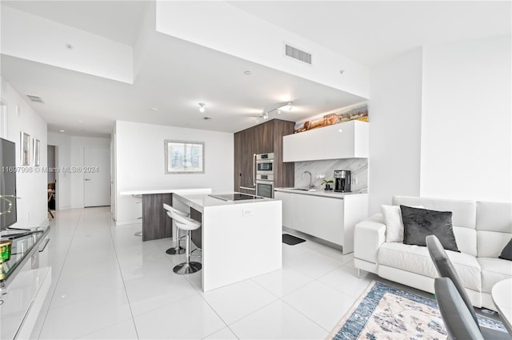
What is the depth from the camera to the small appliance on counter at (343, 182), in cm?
390.6
